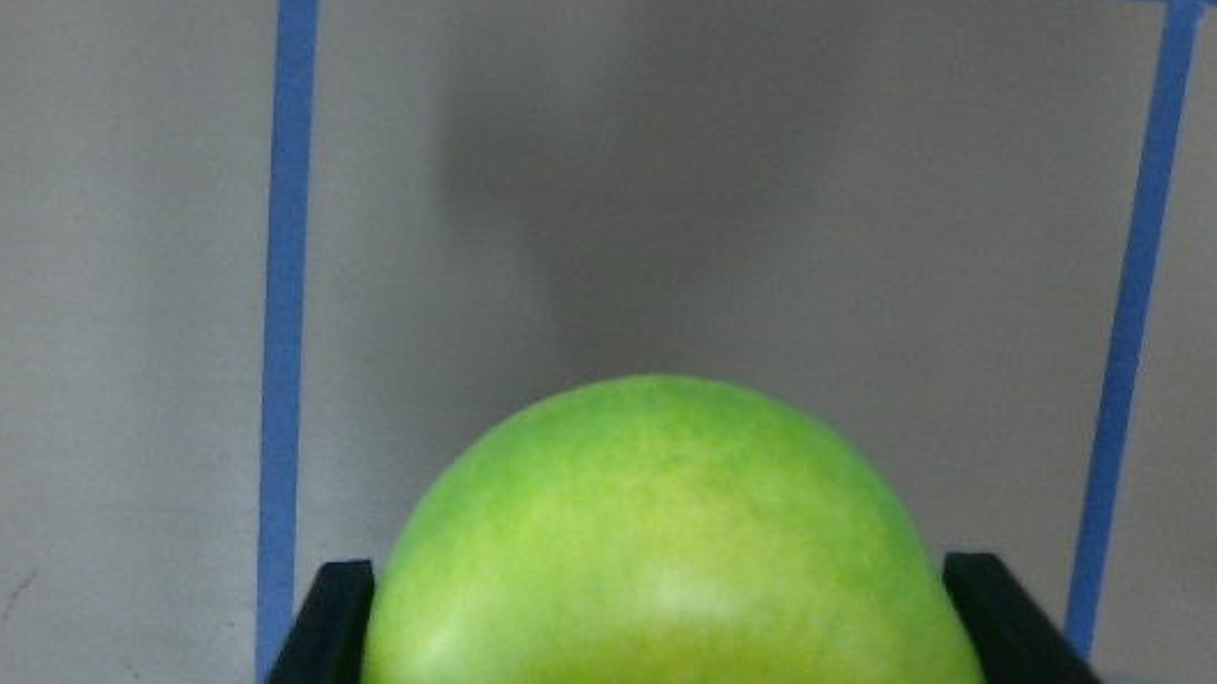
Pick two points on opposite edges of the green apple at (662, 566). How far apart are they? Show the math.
Physical size ≈ 7.2 cm
Opposite edges: (389, 566), (933, 566)
Apparent size = 933 - 389 = 544 px
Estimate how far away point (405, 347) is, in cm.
29.4
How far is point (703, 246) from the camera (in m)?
0.30
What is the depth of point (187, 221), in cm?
28.3
